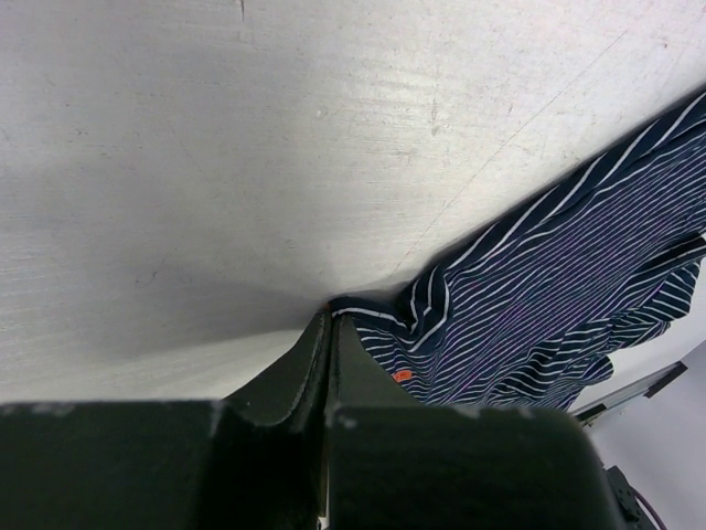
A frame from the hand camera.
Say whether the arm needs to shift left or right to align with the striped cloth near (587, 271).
right

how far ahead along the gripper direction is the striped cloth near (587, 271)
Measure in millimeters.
53 millimeters

